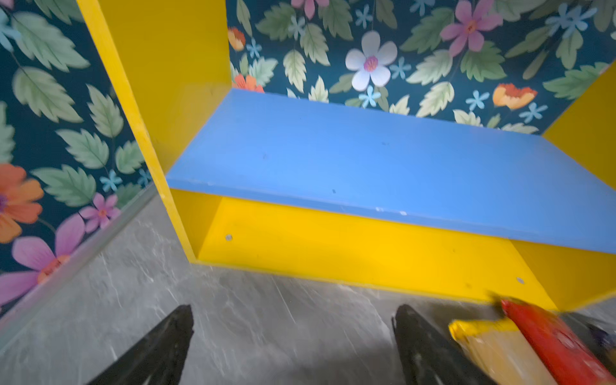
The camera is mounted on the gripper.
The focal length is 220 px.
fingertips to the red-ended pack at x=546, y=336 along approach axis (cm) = 8.6
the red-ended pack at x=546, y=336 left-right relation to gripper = right
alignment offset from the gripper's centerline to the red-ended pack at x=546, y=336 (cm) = right by 28.7 / down by 15.5
